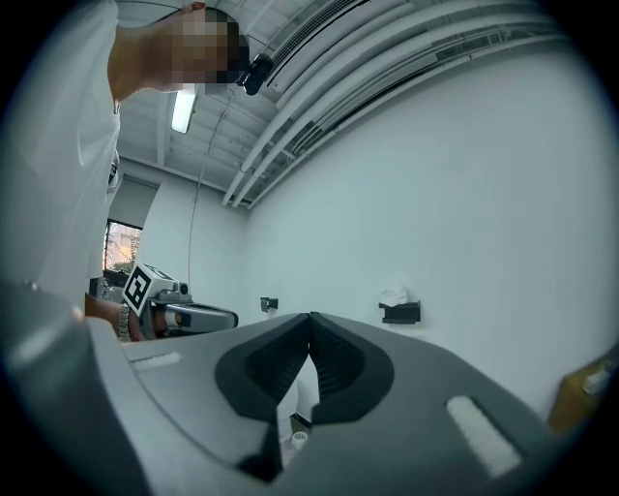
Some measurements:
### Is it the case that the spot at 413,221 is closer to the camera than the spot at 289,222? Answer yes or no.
yes

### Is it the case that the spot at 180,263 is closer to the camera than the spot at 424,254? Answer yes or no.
no

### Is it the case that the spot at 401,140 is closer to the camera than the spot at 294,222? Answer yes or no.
yes

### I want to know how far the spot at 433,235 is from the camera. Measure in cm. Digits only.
57.0

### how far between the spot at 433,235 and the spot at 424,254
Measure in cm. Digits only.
10.0

